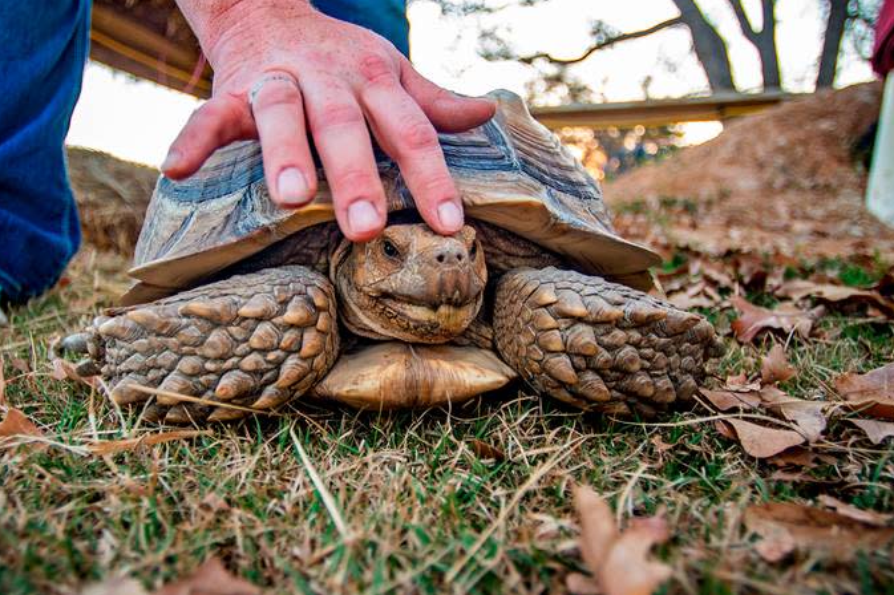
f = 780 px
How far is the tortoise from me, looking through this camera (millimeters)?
550 millimeters.
